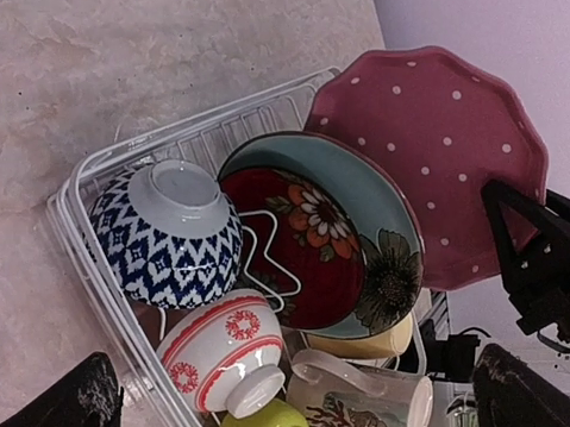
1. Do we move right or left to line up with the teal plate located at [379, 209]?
right
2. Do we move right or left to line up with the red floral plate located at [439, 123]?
right
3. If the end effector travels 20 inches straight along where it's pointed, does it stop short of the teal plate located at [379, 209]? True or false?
False.
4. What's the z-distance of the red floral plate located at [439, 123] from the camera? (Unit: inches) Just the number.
10.7
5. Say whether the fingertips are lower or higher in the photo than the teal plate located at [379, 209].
Lower.
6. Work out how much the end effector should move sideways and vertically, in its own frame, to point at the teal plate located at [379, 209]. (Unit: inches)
right 2.4; down 2.4
